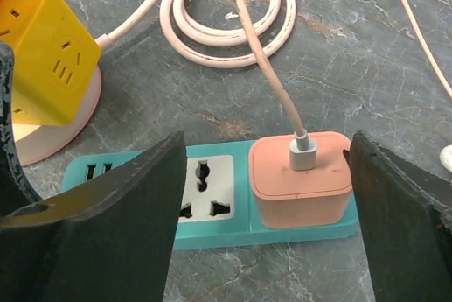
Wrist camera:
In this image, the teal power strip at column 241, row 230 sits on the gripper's left.
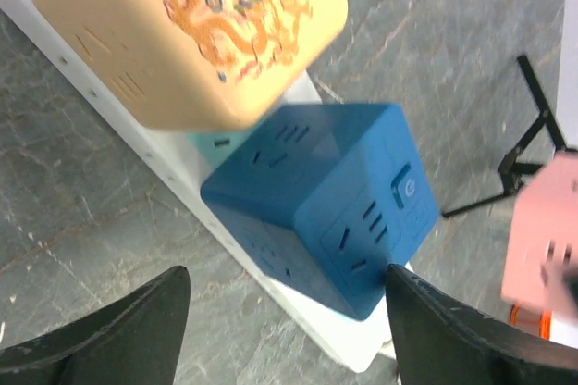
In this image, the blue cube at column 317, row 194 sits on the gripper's right.
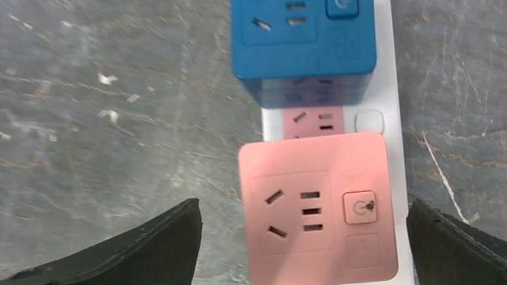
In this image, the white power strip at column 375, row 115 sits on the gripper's right.
